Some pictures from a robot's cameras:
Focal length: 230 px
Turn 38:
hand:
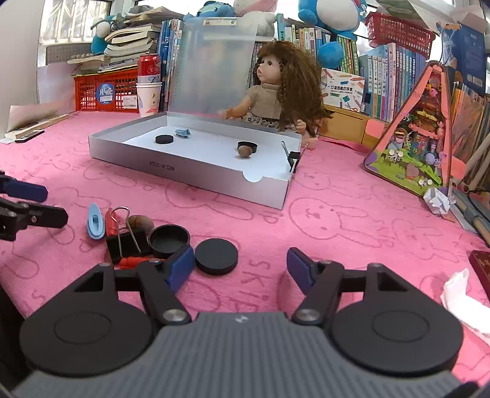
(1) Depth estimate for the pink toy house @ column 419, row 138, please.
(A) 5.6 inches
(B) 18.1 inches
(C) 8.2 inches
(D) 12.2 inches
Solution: (D)
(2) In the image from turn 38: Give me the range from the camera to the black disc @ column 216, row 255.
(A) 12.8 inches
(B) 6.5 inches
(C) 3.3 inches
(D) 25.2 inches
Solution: (B)
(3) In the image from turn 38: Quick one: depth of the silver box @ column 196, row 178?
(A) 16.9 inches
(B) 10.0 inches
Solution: (B)
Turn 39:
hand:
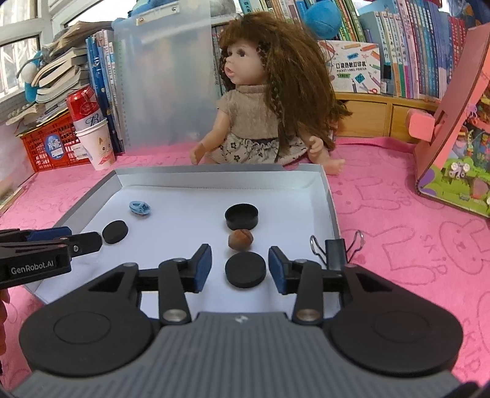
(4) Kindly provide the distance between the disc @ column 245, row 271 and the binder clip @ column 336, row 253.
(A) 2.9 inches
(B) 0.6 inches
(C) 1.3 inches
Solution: (A)
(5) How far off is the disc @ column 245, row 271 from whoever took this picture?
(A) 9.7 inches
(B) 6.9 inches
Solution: (B)
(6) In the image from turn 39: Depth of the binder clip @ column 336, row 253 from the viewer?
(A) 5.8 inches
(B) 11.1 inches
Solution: (A)
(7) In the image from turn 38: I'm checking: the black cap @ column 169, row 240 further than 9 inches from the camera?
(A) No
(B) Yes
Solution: (A)
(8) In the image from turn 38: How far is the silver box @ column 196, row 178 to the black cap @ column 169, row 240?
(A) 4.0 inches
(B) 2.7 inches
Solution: (A)
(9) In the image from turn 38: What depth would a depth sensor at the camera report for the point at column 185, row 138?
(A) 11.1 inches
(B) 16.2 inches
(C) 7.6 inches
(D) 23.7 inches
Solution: (B)
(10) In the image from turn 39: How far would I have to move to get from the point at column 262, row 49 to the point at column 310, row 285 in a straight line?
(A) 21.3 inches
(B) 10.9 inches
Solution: (B)
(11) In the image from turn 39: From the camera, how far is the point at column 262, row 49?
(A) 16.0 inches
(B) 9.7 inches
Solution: (B)
